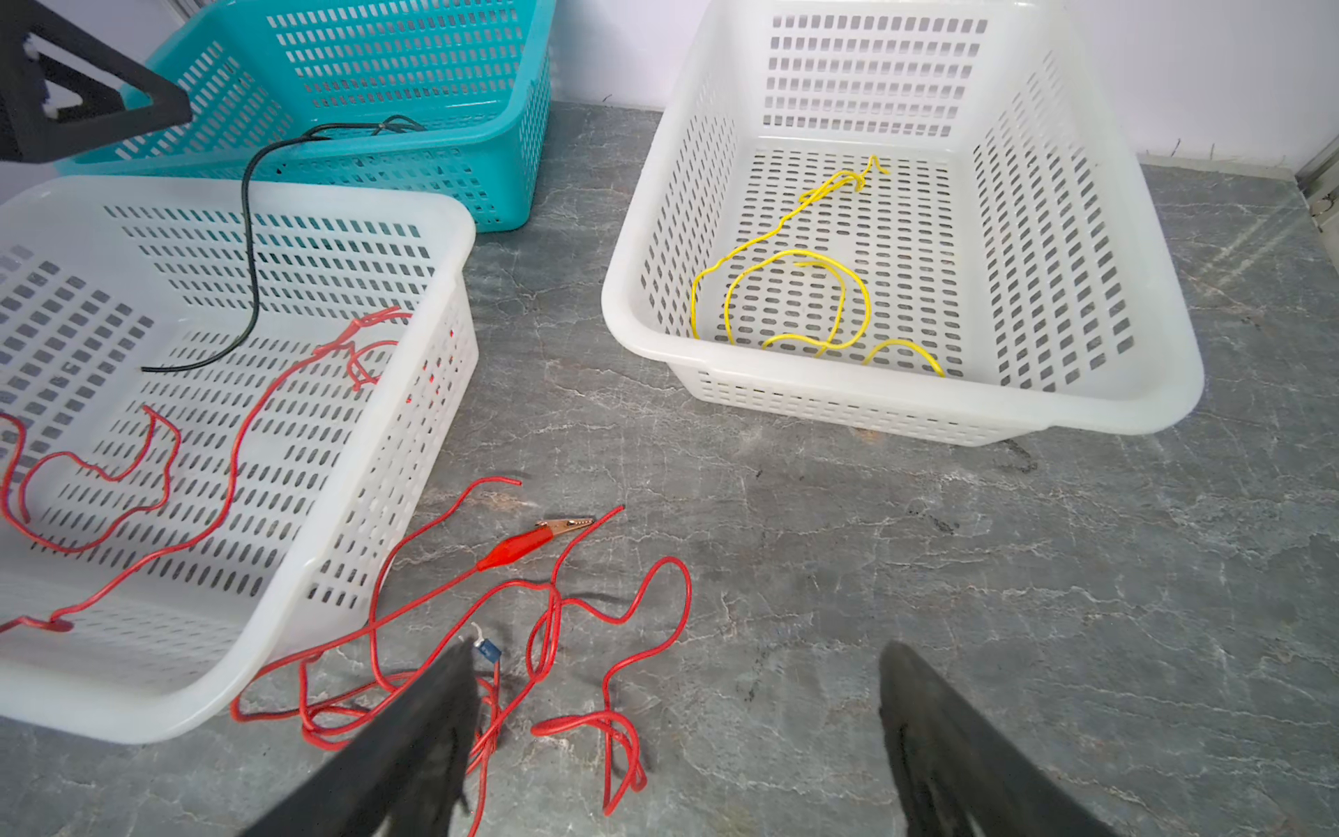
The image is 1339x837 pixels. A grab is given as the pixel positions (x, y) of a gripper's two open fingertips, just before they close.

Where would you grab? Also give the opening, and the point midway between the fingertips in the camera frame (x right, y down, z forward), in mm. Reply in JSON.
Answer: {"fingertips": [[488, 635], [610, 631]], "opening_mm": 67, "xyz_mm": [-69, 118, 254]}

